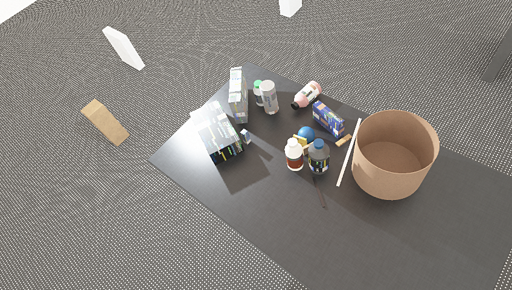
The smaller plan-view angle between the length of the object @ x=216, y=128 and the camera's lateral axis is 64°.
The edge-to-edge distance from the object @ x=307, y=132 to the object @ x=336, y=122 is 4.9 cm.
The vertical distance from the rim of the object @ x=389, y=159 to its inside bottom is 16.2 cm.
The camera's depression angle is 55°.
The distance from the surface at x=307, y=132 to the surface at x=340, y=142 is 11.9 cm.
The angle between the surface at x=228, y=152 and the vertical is 0°.
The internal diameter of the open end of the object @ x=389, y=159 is 20.2 cm.
